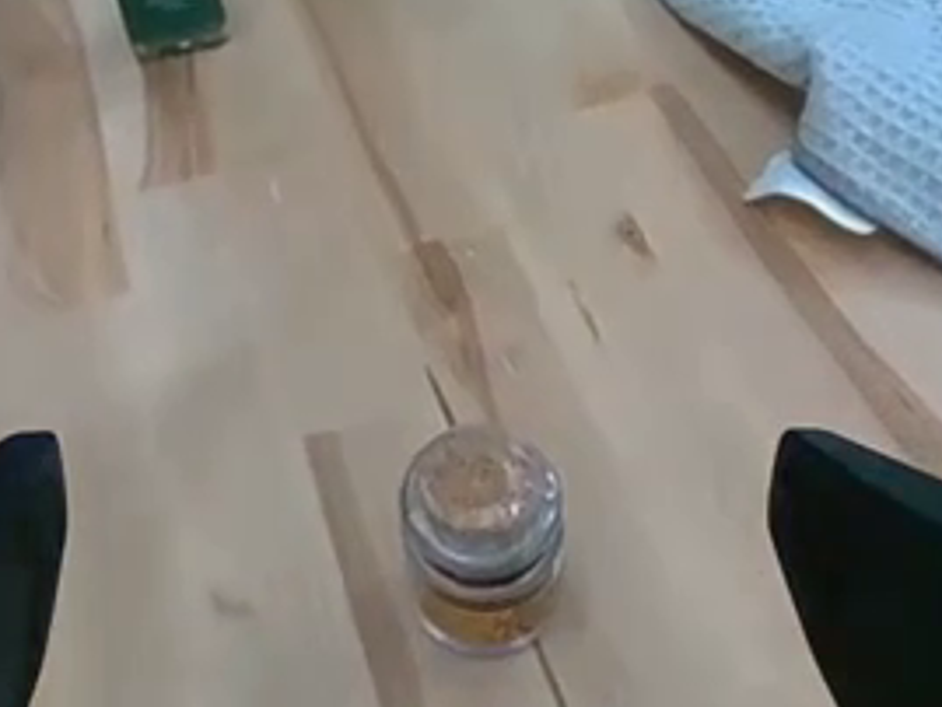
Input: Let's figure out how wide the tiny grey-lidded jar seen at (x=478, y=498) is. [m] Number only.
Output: 0.038
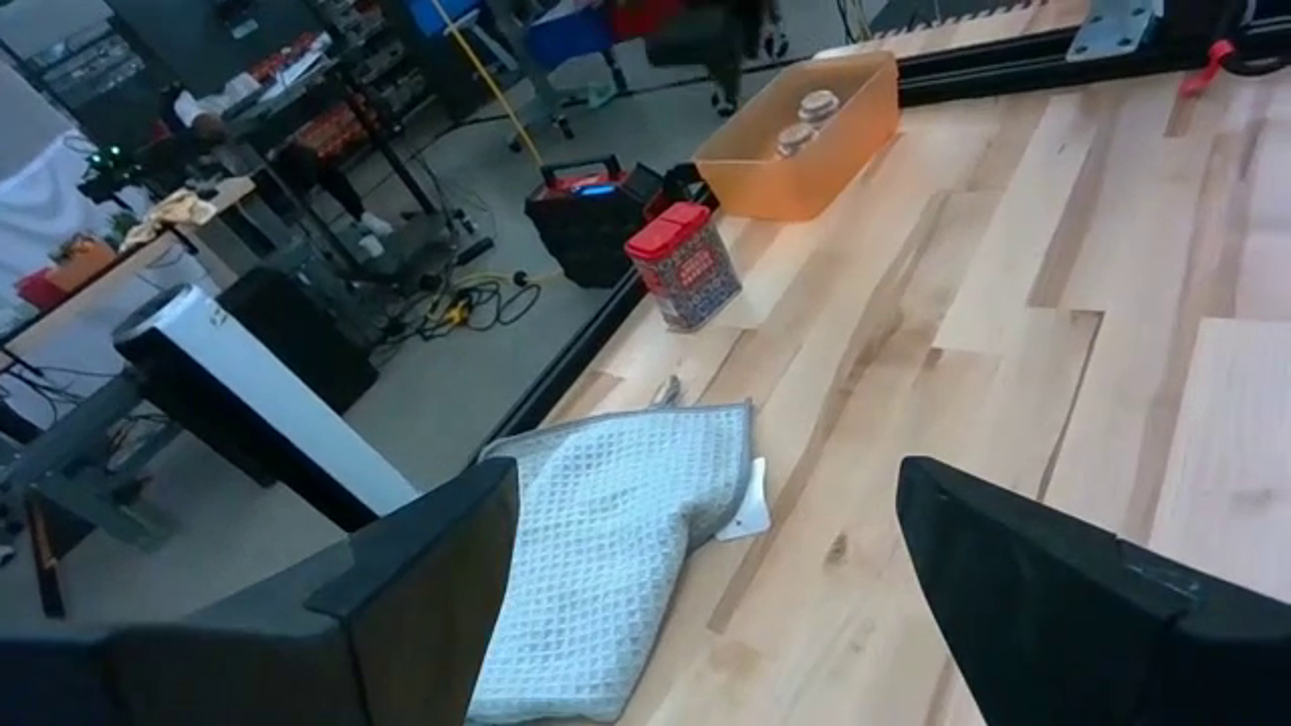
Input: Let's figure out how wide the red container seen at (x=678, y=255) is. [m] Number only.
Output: 0.069
